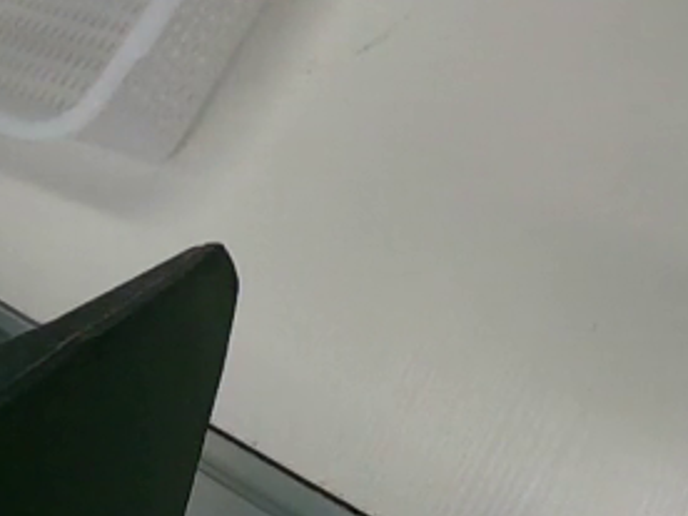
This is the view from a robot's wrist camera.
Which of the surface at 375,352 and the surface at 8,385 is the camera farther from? surface at 375,352
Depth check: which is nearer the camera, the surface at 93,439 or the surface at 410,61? surface at 93,439
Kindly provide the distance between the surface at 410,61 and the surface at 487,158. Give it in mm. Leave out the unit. 87
